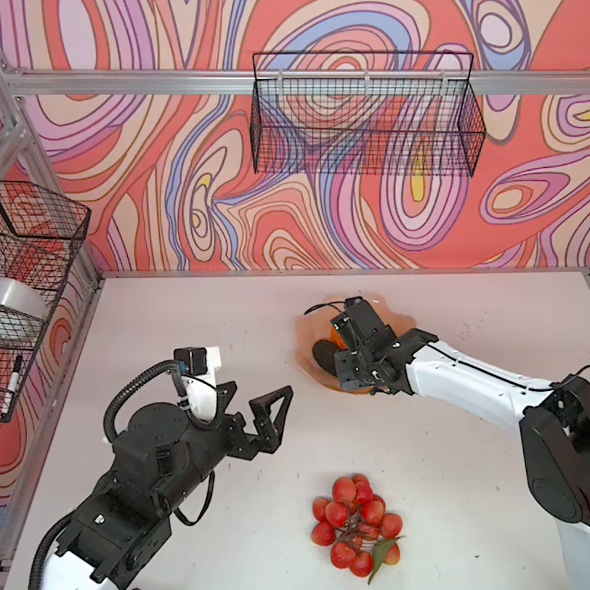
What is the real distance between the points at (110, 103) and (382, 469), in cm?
82.1
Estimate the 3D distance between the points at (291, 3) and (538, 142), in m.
0.533
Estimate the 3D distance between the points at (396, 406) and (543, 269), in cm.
56.3
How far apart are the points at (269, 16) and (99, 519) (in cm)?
79.3
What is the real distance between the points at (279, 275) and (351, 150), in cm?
35.5
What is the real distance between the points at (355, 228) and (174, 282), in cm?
44.9
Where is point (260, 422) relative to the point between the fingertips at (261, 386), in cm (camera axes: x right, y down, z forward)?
1.1, 3.1, -9.7
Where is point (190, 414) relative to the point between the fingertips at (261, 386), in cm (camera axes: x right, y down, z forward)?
-6.7, 1.9, -10.9
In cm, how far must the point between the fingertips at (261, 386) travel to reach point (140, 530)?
25.1
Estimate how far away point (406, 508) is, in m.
0.886
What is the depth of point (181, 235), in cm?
119.8
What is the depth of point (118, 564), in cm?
49.5
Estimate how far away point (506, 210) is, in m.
1.165
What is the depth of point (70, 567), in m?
0.487
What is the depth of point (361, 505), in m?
0.832
